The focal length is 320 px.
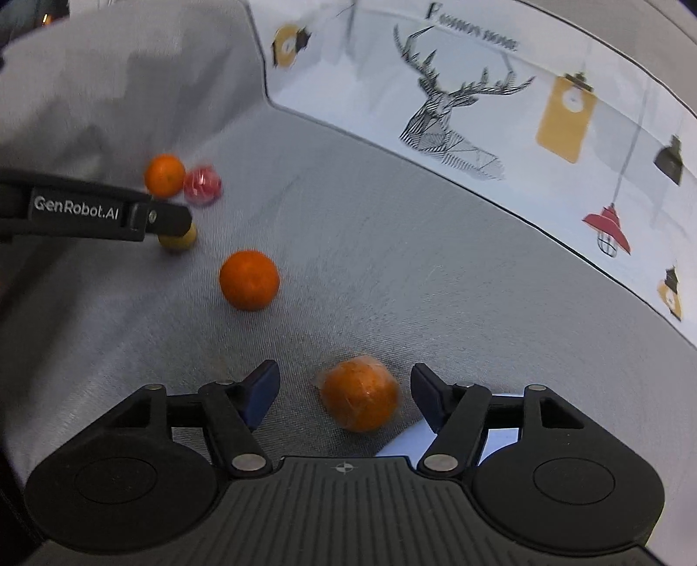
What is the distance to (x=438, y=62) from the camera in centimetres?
33.5

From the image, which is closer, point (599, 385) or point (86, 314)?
point (86, 314)

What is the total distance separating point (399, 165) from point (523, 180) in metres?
0.150

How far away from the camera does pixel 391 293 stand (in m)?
0.221

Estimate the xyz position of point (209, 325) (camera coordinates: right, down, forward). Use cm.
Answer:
(-8.3, 2.1, 18.9)

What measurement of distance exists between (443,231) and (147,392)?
0.244m

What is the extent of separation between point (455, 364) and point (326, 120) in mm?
288

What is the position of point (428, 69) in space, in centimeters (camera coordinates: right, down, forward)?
(10.7, -28.6, 34.4)

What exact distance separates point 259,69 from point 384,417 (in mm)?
349

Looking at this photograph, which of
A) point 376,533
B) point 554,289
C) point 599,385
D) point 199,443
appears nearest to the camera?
point 376,533

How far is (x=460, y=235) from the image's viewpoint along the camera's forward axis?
26.3 cm

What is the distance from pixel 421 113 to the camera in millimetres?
348

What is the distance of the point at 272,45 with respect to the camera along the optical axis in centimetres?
27.7

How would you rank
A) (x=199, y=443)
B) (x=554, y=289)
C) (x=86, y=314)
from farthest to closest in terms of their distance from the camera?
(x=554, y=289) → (x=86, y=314) → (x=199, y=443)

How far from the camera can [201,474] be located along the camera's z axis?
1.96 inches

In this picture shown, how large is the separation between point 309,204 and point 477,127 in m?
0.238

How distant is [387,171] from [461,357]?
189mm

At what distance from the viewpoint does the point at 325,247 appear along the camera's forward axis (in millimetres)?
236

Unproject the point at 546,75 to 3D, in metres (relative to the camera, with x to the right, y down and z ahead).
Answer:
(0.254, -0.271, 0.286)

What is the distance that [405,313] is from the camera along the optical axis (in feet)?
0.702

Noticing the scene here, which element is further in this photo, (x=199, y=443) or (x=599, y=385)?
(x=599, y=385)

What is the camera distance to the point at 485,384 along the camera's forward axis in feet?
0.627

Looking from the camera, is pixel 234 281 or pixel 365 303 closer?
pixel 234 281
